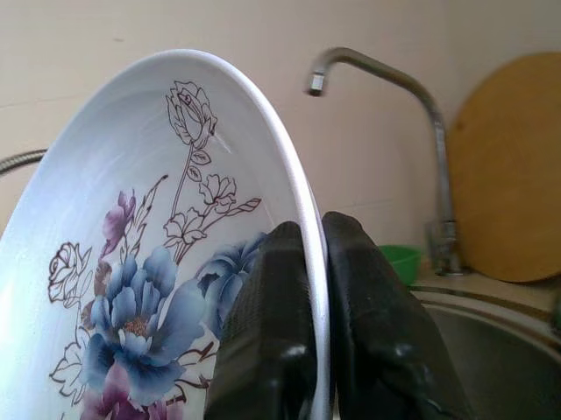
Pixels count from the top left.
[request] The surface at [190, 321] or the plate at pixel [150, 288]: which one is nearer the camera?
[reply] The surface at [190, 321]
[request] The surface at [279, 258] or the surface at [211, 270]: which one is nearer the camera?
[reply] The surface at [279, 258]
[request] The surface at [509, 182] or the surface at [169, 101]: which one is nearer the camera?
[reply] The surface at [169, 101]
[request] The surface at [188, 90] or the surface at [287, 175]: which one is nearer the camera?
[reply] The surface at [287, 175]
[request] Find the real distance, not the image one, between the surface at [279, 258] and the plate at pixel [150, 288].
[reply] 10.3 centimetres
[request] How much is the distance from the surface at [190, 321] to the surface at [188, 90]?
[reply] 9.2 centimetres
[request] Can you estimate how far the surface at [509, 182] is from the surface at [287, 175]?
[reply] 50.1 centimetres
